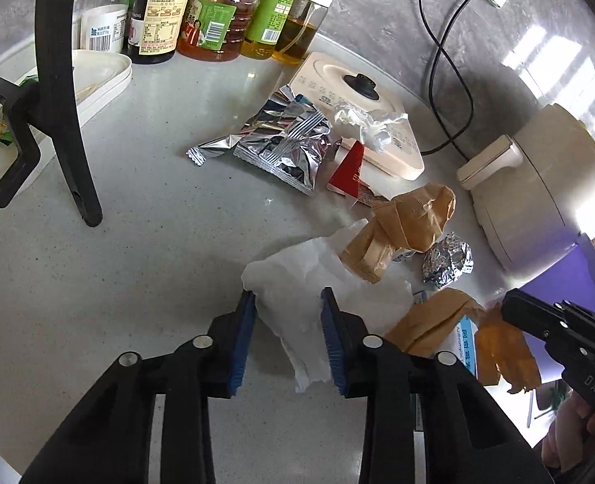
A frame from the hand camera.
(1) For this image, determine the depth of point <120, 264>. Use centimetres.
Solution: around 10.3 centimetres
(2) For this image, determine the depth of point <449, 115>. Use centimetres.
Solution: around 35.5 centimetres
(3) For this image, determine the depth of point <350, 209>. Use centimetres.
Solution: around 19.3 centimetres
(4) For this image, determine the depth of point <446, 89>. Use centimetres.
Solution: around 31.9 centimetres
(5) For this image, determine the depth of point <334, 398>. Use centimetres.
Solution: around 11.9 centimetres
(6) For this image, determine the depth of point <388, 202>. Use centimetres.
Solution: around 15.6 centimetres
